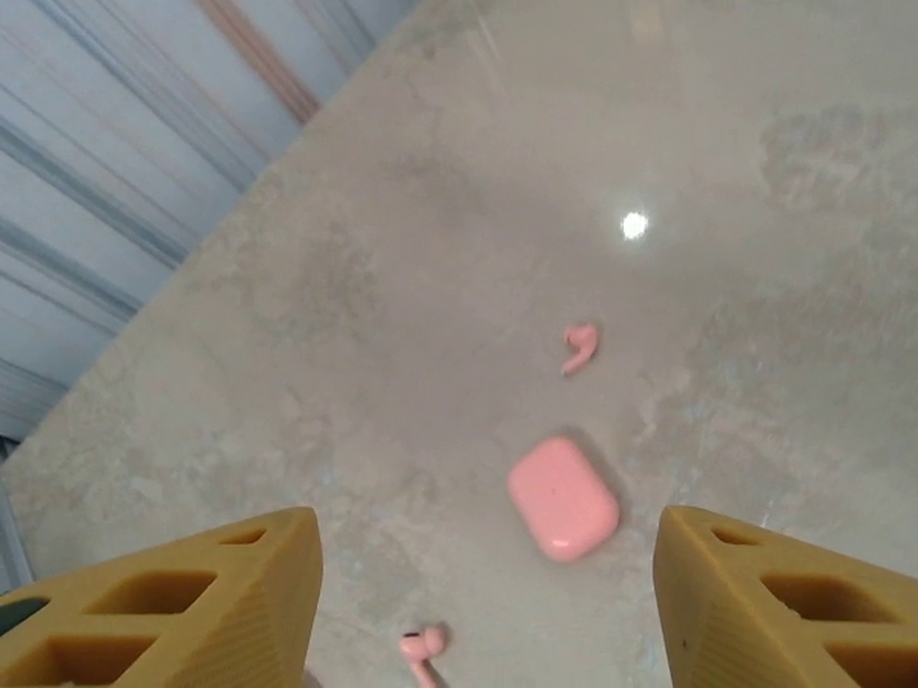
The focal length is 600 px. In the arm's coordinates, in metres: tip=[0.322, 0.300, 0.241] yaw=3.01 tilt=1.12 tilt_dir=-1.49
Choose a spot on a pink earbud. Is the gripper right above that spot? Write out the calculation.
Pink earbud: at (584, 337)
Spot straight below the gripper: (702, 670)
Offset right in the image ≈ -0.031 m
Offset up in the image ≈ 0.171 m
Image right, in the arm's axes = (cos(yaw), sin(yaw)) = (cos(3.01), sin(3.01)) = (-0.991, 0.131)
Image up, in the arm's axes = (-sin(yaw), cos(yaw)) = (-0.131, -0.991)
Move = offset right × image right + offset up × image up = -0.031 × (-0.991, 0.131) + 0.171 × (-0.131, -0.991) = (0.008, -0.174) m
New position = tip + move = (0.322, 0.300) + (0.008, -0.174) = (0.330, 0.126) m
Length of the move = √(0.008² + (-0.174)²) = 0.174 m
Lined up (within 0.02 m)? 0.174 ≥ 0.02, so no
